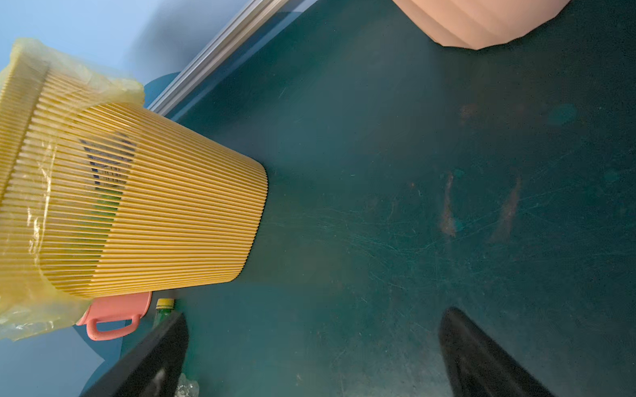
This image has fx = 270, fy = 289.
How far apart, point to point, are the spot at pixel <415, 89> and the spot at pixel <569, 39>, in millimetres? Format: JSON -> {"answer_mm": 129}
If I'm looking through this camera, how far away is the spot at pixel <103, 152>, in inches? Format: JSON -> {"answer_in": 9.9}
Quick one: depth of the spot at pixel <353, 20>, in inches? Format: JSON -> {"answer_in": 15.2}
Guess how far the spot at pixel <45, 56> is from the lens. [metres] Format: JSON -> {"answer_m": 0.236}
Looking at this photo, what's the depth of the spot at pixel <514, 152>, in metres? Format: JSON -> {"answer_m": 0.241}
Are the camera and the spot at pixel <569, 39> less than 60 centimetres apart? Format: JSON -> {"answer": true}
